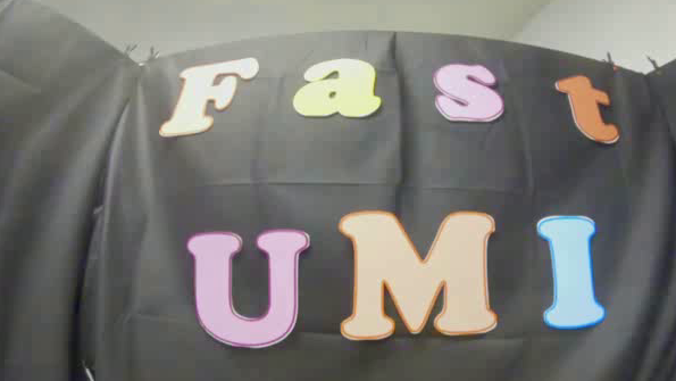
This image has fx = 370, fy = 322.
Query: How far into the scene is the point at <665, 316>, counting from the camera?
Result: 60.6 centimeters.
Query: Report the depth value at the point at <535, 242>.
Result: Close to 77.5 centimeters.
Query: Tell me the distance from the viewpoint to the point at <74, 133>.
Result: 93.1 centimeters from the camera.
